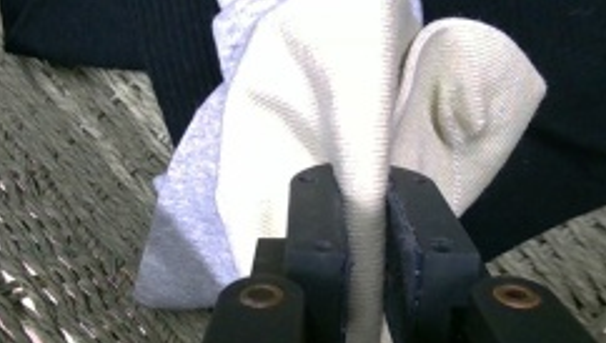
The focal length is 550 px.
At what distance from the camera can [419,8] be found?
0.198 metres

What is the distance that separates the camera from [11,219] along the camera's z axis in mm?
190

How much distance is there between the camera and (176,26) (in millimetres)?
202

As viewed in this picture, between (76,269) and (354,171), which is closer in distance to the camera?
(354,171)

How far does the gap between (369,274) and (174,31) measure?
0.459 feet

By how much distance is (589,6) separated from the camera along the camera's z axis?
193mm

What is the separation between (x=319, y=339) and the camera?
0.252 feet

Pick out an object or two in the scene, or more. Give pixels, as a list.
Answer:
- cream sock (331, 103)

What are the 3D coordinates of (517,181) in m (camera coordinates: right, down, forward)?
(0.079, 0.004, 0.200)

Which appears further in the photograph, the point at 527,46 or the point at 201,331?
the point at 201,331

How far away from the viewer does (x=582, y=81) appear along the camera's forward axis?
0.193m

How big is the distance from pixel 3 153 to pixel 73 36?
5.6cm

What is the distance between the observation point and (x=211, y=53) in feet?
0.663

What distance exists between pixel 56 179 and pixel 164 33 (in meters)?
0.078

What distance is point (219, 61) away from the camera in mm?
202

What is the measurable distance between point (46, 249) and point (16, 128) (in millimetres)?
61

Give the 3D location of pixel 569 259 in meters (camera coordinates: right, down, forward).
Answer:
(0.101, 0.033, 0.204)
